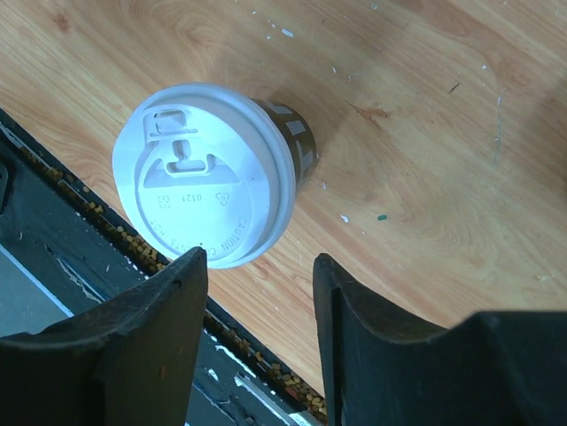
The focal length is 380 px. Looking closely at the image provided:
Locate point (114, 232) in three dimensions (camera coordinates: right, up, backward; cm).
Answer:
(-16.7, -2.0, -37.2)

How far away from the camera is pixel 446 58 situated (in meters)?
0.211

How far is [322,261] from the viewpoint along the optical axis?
0.128m

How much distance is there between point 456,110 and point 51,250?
39.8cm

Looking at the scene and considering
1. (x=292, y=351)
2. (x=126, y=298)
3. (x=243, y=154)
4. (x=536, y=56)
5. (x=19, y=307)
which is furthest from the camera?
(x=19, y=307)

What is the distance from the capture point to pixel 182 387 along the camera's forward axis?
0.112m

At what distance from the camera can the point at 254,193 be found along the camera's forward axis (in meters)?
0.162

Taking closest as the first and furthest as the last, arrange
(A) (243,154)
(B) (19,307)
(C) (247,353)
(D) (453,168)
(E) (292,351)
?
(A) (243,154) < (D) (453,168) < (E) (292,351) < (C) (247,353) < (B) (19,307)

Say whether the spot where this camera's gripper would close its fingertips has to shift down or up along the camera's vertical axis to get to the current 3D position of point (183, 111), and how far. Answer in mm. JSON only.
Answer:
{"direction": "up", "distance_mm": 59}

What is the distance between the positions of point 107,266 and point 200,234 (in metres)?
0.238

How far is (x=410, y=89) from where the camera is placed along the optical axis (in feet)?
0.729

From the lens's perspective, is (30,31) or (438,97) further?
(30,31)

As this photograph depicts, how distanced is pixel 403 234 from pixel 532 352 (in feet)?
0.737

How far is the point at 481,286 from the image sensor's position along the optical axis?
242 mm

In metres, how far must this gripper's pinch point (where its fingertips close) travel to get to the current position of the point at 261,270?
0.156

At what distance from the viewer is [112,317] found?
3.15 inches

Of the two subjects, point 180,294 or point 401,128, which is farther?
point 401,128

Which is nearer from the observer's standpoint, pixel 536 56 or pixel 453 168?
pixel 536 56

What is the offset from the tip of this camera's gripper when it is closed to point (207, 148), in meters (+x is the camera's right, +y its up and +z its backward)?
(-0.023, 0.044, -0.012)

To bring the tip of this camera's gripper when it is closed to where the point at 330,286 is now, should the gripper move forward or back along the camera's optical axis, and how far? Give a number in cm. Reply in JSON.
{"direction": "back", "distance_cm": 4.5}

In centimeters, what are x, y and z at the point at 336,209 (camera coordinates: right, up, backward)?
(3.6, 0.2, -26.3)

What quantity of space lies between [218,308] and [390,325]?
0.937 feet

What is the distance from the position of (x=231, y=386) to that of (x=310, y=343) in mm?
105

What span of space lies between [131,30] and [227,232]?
0.201 metres

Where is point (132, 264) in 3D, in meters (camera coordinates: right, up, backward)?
(-0.144, -0.049, -0.358)

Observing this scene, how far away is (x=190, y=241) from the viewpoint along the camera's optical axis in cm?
18.3

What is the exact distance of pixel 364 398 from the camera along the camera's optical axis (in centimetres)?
6.4
